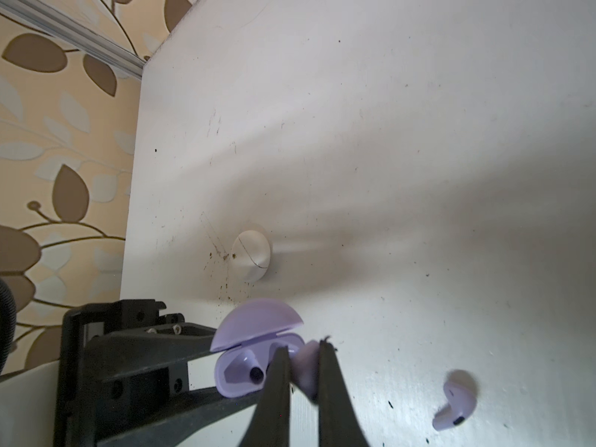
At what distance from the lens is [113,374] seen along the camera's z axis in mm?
131

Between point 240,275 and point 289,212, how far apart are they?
79 mm

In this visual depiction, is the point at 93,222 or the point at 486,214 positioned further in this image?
the point at 93,222

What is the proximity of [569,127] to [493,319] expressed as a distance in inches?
4.24

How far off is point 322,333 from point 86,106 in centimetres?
68.6

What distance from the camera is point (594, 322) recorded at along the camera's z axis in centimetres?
12.0

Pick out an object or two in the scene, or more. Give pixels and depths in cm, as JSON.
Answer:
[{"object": "shut white round case", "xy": [251, 255], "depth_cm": 24.9}, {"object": "lavender earbud", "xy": [308, 368], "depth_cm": 8.8}]

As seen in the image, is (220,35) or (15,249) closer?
(220,35)

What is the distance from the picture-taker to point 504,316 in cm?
14.2

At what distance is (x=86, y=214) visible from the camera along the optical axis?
0.54m

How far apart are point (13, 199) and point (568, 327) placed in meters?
0.74

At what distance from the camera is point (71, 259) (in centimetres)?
51.4

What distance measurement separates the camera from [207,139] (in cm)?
37.0

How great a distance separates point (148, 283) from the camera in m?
0.43

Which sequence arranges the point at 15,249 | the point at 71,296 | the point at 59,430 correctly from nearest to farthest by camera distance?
the point at 59,430
the point at 15,249
the point at 71,296

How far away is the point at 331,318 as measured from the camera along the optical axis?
0.21 meters

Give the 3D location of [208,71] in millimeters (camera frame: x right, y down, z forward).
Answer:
(-141, -226, 394)

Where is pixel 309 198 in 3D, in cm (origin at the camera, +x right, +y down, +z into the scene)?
(1.2, -2.2, 23.8)
